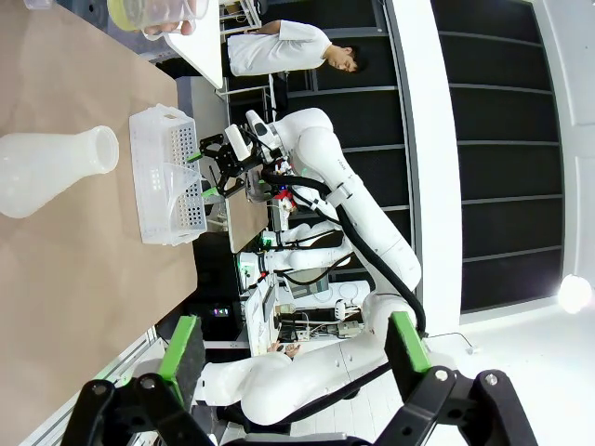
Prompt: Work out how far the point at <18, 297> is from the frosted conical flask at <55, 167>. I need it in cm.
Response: ~21cm

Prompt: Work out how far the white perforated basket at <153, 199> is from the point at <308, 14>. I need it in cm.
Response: ~544cm

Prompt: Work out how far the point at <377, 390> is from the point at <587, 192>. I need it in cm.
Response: ~396cm

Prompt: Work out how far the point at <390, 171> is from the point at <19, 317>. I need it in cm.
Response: ~482cm

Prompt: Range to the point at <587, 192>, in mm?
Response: ~3456mm

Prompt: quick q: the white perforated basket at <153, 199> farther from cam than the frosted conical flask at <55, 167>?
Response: yes

